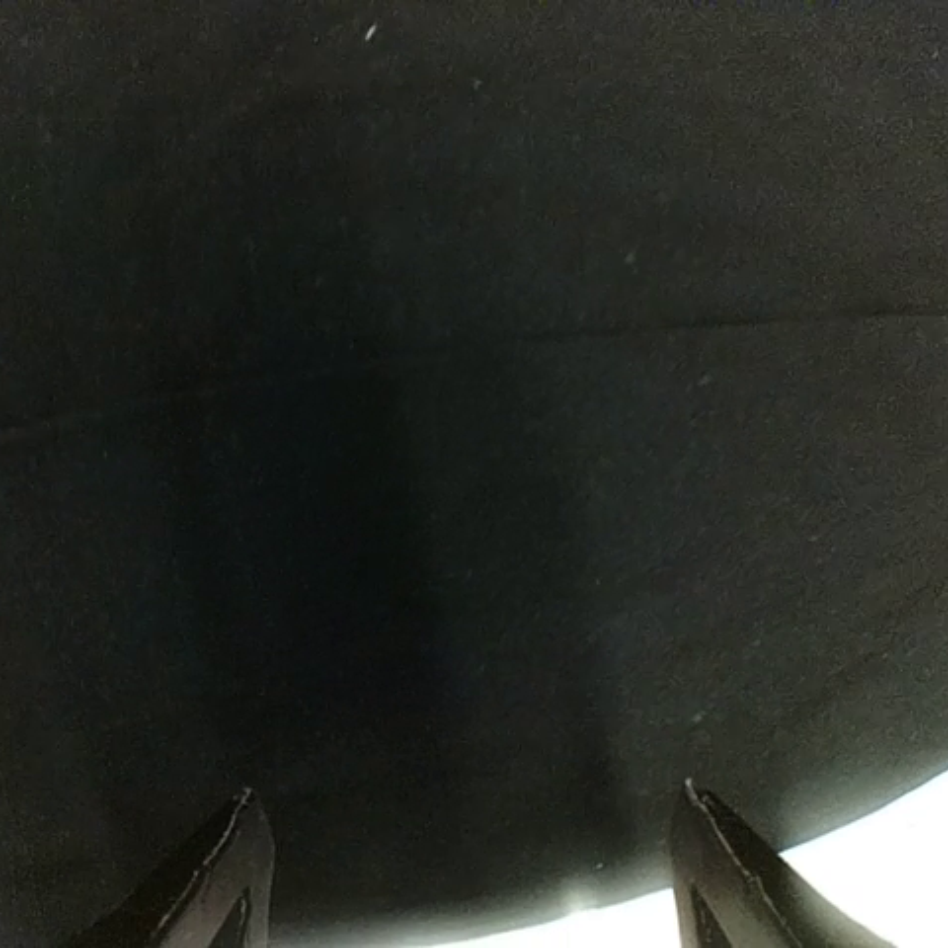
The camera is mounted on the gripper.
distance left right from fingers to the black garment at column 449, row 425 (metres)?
left 0.004 meters
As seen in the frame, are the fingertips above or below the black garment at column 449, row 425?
below
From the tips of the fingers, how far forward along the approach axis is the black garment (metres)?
0.065 meters
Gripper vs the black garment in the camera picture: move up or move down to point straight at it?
up
